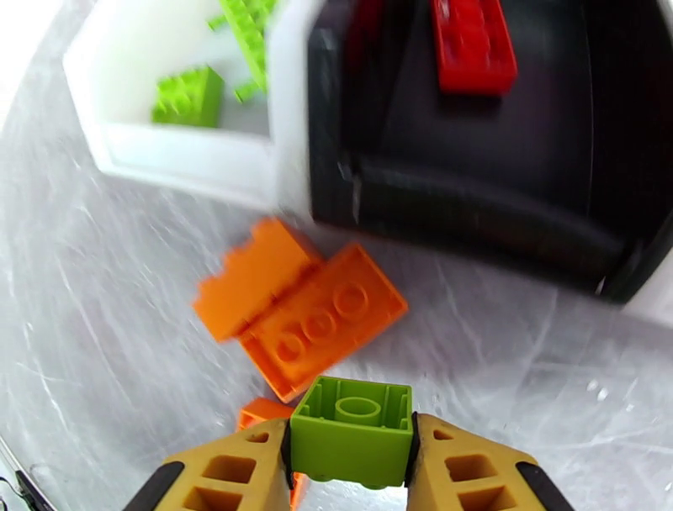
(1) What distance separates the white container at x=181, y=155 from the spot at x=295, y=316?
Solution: Around 3.1 in
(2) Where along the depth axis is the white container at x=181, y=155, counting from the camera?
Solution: Around 4.8 in
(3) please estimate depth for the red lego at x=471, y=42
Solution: Around 4.6 in
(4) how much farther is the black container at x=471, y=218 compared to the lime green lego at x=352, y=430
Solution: Around 0.9 in
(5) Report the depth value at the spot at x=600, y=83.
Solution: Around 4.6 in
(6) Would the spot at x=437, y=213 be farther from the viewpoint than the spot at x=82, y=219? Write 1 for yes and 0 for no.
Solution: 0
